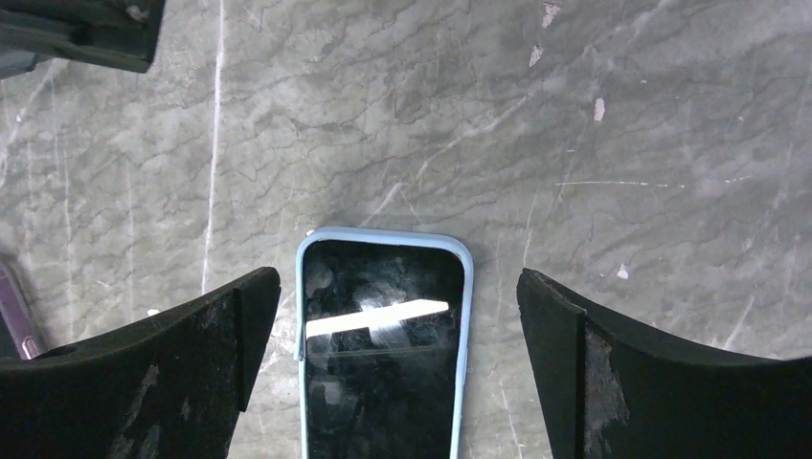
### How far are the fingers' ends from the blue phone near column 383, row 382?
approx 69 millimeters

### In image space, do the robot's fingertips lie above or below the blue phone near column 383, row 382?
above

